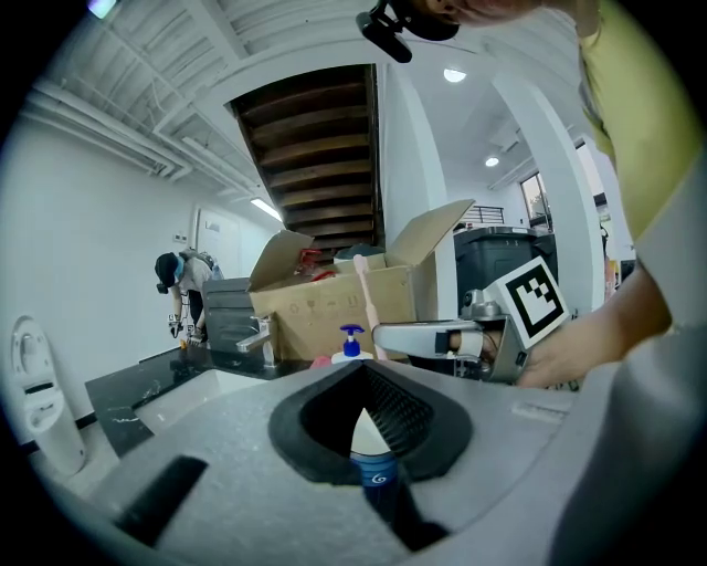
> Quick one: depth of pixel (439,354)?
0.14 m.
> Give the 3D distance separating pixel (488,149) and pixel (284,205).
5.38 m.
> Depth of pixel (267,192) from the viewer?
1.63 m.
